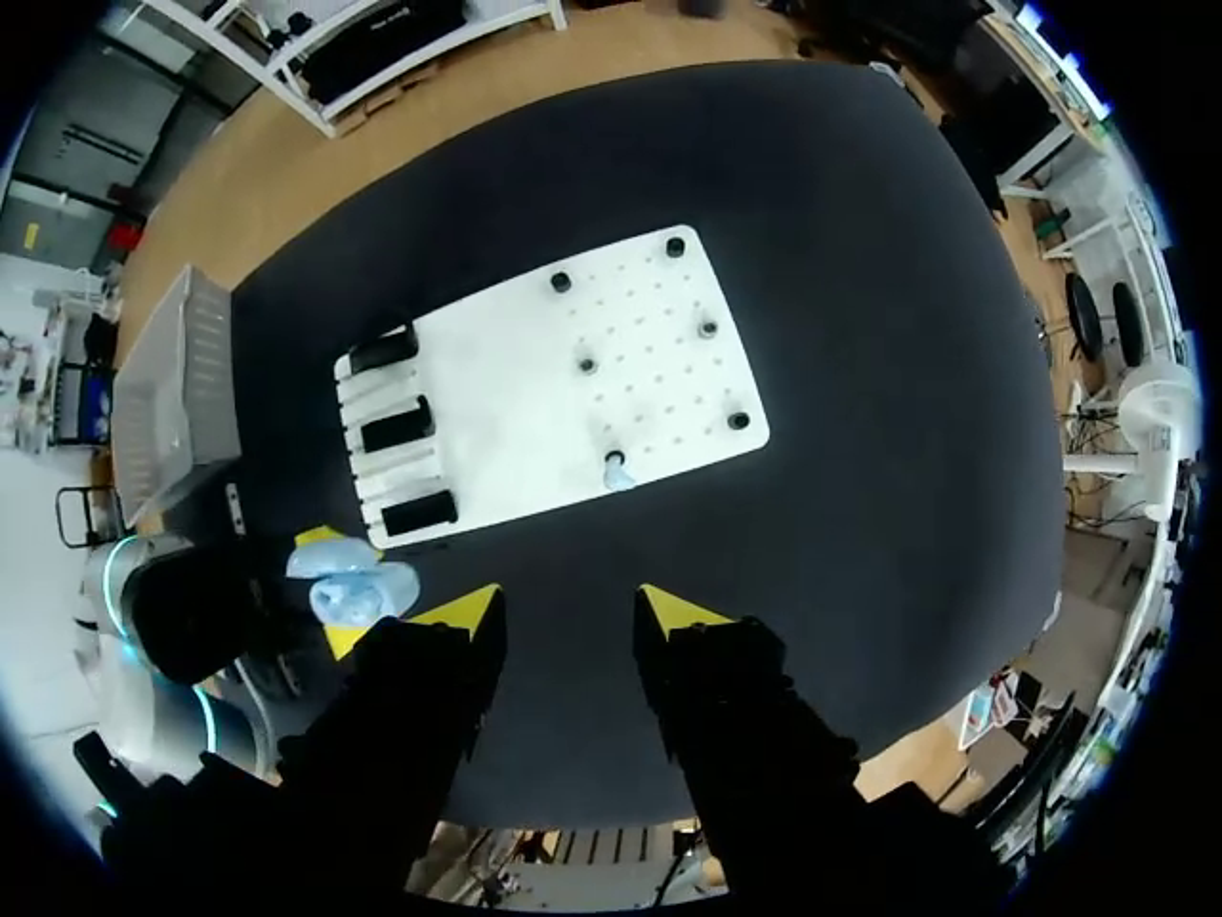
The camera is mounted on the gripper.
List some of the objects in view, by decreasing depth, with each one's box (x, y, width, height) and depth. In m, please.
1. white pegboard: [336, 225, 433, 323], 0.252 m
2. light blue plastic part: [309, 562, 111, 65], 0.141 m
3. light blue plastic part: [286, 537, 94, 42], 0.135 m

